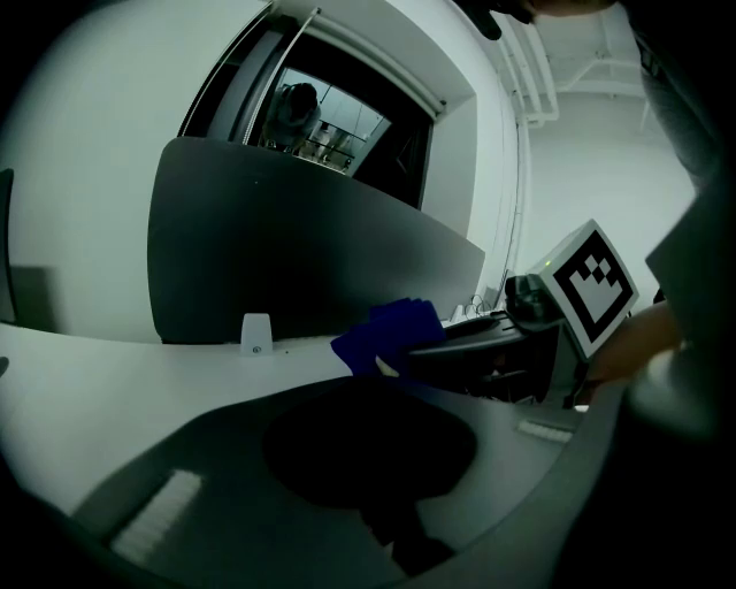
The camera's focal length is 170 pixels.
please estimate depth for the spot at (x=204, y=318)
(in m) 0.16 m
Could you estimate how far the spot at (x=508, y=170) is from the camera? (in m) 0.88 m
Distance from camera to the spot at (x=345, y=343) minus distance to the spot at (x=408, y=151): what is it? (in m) -0.55 m
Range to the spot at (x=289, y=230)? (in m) 0.19 m
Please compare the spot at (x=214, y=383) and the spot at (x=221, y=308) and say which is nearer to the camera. the spot at (x=214, y=383)
